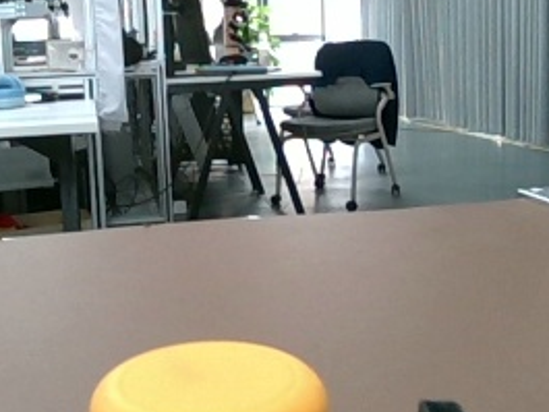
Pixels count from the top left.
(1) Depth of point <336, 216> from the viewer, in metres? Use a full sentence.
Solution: Seen from the camera, point <336, 216> lies at a depth of 0.566 metres.
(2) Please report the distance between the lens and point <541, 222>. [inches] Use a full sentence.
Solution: The distance between the lens and point <541, 222> is 21.3 inches.
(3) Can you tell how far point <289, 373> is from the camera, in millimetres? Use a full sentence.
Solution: Measured from the camera, point <289, 373> is 129 millimetres away.
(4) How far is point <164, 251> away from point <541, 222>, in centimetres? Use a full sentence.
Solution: From point <164, 251> to point <541, 222> it is 24.8 centimetres.
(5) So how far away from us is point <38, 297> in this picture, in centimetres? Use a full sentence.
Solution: The camera sees point <38, 297> at a depth of 41.7 centimetres.
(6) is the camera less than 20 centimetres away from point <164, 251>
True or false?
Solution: False.
